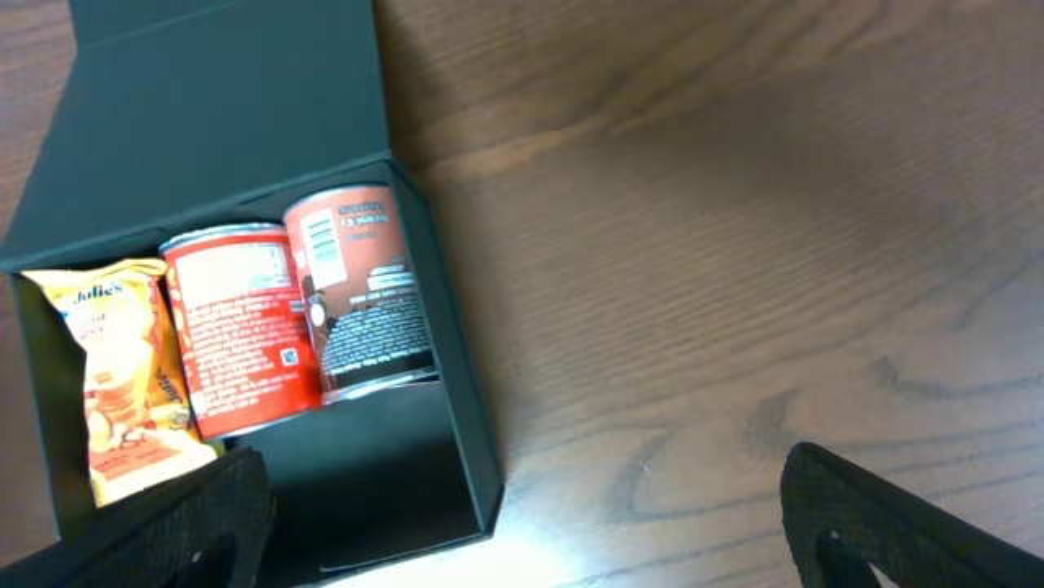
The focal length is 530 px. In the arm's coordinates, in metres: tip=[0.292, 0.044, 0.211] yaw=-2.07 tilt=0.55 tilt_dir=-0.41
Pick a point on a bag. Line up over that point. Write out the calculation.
Bag: pixel (123, 376)
Where the gripper would land: (539, 395)
Gap right in the picture: about -0.197 m
Gap up in the picture: about 0.013 m
Picture right, in the arm's axes = (cos(yaw), sin(yaw)) = (cos(-2.07), sin(-2.07)) = (-0.479, -0.878)
Picture up, in the arm's axes = (-sin(yaw), cos(yaw)) = (0.878, -0.479)
Move = gap right * picture right + gap up * picture up = -0.197 * (-0.479, -0.878) + 0.013 * (0.878, -0.479) = (0.106, 0.167) m
Target = tip + move = (0.292, 0.044) + (0.106, 0.167) = (0.398, 0.211) m
Distance to move = sqrt(0.106^2 + 0.167^2) = 0.198 m
Lined up before the move (within 0.02 m)? 0.198 >= 0.02, so no
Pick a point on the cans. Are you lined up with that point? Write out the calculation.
Cans: pixel (237, 329)
Where the gripper would land: (539, 395)
Gap right in the picture: about -0.147 m
Gap up in the picture: about 0.036 m
Picture right, in the arm's axes = (cos(yaw), sin(yaw)) = (cos(-2.07), sin(-2.07)) = (-0.479, -0.878)
Picture up, in the arm's axes = (-sin(yaw), cos(yaw)) = (0.878, -0.479)
Move = gap right * picture right + gap up * picture up = -0.147 * (-0.479, -0.878) + 0.036 * (0.878, -0.479) = (0.102, 0.112) m
Target = tip + move = (0.292, 0.044) + (0.102, 0.112) = (0.394, 0.156) m
Distance to move = sqrt(0.102^2 + 0.112^2) = 0.151 m
Lined up (within 0.02 m)? 0.151 >= 0.02, so no
